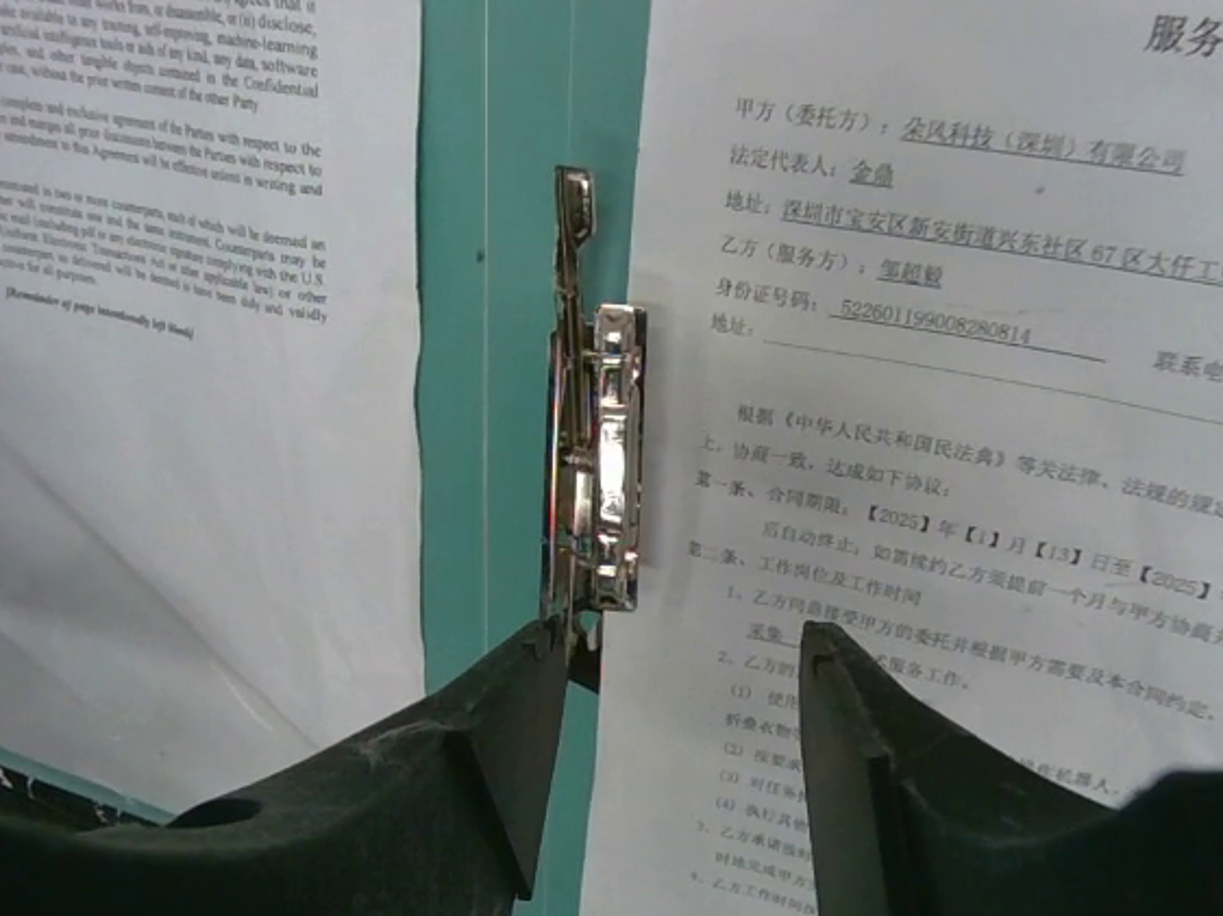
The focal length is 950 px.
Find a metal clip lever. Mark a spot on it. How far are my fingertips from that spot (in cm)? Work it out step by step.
Where the fingertips would meet: at (674, 643), depth ≈ 14.9 cm
Metal clip lever: at (597, 349), depth ≈ 21.2 cm
Forward = object depth - fingertip depth = 21.2 - 14.9 = 6.3 cm
Right of the fingertips ≈ -2.1 cm
Down from the fingertips ≈ -5.9 cm
Distance = √(forward² + right² + down²) = √(6.3² + (-2.1)² + (-5.9)²) = 8.9 cm
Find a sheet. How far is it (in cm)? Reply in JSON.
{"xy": [1134, 288], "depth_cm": 18.1}
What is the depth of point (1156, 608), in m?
0.203
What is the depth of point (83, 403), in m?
0.276
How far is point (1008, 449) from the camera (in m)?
0.199
